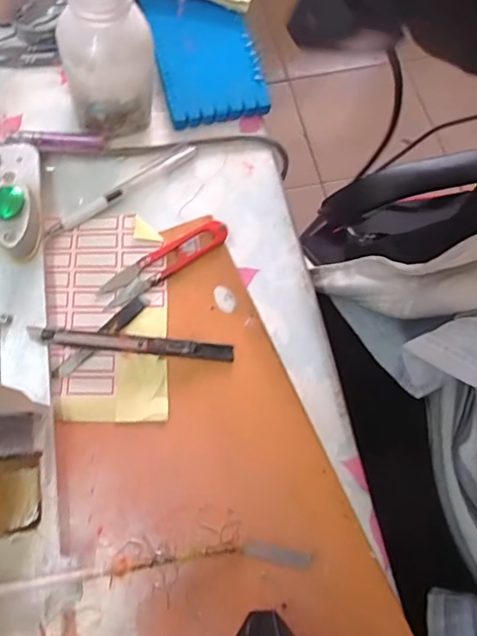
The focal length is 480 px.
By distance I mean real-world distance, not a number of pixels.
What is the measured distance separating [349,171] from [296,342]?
908 millimetres

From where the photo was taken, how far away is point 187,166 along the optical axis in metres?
0.37

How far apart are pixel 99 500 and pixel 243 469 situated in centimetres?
9.1

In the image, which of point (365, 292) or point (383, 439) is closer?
point (365, 292)

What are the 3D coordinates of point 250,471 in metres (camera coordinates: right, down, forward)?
(0.002, 0.093, 0.319)

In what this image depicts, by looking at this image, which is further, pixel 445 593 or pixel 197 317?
pixel 445 593

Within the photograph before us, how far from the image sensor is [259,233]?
0.36m

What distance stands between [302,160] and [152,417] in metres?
0.95

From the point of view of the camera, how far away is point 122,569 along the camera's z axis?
10.81 inches

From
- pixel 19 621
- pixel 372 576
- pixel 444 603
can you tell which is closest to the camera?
pixel 19 621

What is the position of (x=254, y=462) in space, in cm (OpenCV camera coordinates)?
(0.5, 8.8, 32.1)

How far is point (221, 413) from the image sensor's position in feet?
1.06

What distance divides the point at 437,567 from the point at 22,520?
384mm

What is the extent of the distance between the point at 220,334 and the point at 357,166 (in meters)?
0.94

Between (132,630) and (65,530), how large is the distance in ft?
0.21

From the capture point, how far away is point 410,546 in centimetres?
45.9

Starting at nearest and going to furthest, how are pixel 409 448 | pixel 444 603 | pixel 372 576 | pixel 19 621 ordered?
1. pixel 19 621
2. pixel 372 576
3. pixel 444 603
4. pixel 409 448

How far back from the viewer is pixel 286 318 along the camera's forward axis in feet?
1.14

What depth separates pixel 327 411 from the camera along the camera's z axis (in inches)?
13.15

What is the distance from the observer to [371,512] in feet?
1.07

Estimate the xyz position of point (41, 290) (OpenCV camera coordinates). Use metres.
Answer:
(-0.137, -0.020, 0.310)

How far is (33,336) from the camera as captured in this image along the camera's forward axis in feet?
0.98

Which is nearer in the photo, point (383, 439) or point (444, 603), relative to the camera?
point (444, 603)
